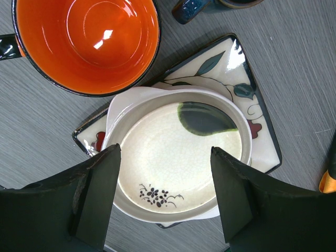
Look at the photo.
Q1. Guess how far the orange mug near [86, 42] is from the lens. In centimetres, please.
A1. 19.8

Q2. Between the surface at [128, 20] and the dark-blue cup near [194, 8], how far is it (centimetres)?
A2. 7.8

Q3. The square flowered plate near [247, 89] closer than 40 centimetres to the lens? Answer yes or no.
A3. Yes.

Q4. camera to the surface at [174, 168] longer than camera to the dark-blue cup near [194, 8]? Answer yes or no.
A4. Yes.

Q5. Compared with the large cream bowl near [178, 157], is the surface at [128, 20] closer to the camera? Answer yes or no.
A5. Yes.

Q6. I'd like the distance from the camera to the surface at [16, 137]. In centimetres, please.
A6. 23.4

